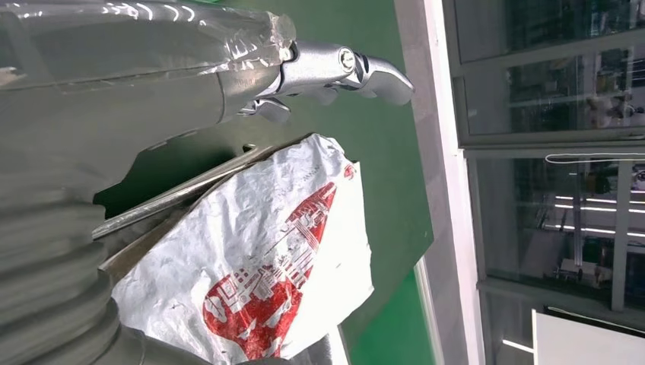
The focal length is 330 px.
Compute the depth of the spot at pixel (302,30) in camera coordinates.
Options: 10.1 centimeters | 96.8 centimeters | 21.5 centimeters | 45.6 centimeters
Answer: 45.6 centimeters
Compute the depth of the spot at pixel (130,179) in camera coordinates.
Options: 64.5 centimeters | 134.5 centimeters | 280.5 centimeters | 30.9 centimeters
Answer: 30.9 centimeters
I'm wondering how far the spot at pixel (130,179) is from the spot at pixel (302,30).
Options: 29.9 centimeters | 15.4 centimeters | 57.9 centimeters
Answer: 29.9 centimeters
